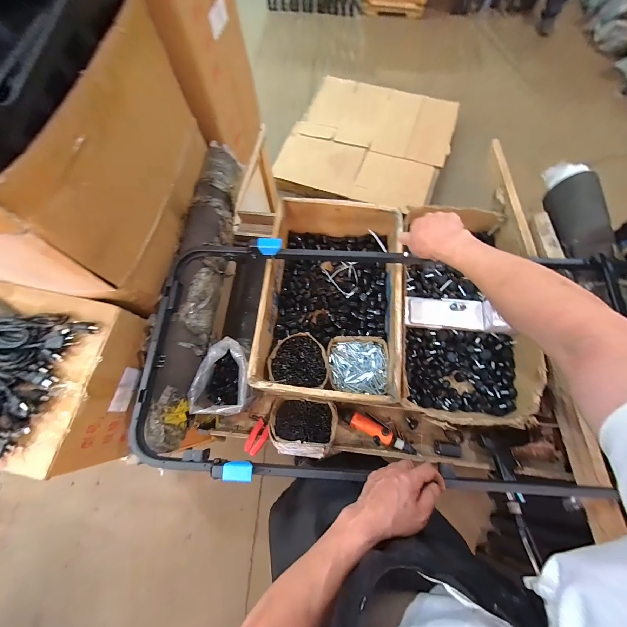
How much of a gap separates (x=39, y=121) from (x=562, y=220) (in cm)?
117.2

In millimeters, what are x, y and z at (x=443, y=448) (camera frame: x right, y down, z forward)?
(351, 364, 740)

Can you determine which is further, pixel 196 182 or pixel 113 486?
pixel 113 486

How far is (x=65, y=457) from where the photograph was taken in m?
0.523

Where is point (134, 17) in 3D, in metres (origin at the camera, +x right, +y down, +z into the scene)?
(-0.334, -0.554, 0.514)

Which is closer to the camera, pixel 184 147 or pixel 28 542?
pixel 184 147

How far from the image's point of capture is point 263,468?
0.524 m

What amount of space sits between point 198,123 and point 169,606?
1901 mm

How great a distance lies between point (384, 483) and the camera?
42.4cm

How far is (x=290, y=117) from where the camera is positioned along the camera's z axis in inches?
86.45

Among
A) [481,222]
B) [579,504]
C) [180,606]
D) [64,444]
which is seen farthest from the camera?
[180,606]

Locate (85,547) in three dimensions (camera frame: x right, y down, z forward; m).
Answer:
(-1.032, 1.062, 1.246)

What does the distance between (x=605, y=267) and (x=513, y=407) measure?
384mm

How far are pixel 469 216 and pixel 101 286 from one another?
3.180 ft

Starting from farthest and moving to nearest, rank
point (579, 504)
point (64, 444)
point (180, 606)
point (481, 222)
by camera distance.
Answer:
point (180, 606), point (481, 222), point (579, 504), point (64, 444)

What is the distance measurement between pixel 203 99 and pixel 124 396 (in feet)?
2.619

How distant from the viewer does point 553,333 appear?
13.07 inches

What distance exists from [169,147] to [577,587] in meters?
0.950

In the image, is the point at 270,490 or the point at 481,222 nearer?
the point at 481,222

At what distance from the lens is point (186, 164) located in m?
0.747

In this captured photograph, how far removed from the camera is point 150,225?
0.635 metres

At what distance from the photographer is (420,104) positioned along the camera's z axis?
1.928m

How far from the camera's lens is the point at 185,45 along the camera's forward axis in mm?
640
